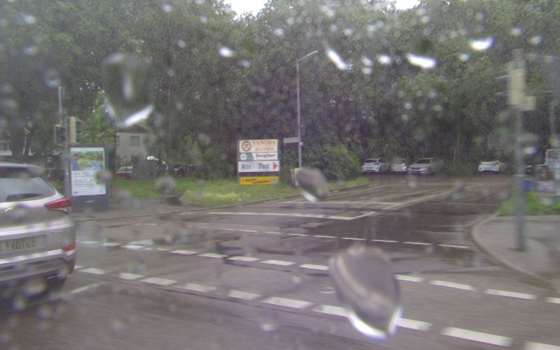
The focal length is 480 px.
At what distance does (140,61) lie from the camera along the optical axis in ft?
104

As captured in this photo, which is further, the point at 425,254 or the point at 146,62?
the point at 146,62

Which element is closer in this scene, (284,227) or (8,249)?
(8,249)

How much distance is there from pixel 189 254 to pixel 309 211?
280 inches

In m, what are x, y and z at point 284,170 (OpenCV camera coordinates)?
(0.25, -0.26, 26.28)

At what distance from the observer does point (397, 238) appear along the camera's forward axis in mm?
9932

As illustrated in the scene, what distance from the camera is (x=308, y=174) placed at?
30.4 metres

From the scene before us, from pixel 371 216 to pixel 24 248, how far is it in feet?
34.8

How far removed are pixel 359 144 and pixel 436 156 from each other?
53.9ft

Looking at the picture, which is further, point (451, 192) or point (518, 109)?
point (451, 192)

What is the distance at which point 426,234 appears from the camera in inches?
416

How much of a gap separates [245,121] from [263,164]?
26.7ft

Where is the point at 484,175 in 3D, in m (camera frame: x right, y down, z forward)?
(16.84, 0.06, 38.69)

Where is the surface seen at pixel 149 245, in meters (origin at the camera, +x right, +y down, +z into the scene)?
(-2.61, 1.35, 9.78)

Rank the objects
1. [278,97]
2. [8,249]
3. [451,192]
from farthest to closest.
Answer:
[278,97] → [451,192] → [8,249]

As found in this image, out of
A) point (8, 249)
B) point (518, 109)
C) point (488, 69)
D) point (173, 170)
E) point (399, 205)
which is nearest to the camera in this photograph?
point (8, 249)

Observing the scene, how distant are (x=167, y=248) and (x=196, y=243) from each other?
717 millimetres

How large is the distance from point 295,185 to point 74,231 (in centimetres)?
1958

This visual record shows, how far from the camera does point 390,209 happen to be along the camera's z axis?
1526 centimetres

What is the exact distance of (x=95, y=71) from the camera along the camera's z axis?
96.0 ft

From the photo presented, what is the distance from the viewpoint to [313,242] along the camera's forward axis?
380 inches

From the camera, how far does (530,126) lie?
167 feet

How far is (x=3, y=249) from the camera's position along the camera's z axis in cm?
464
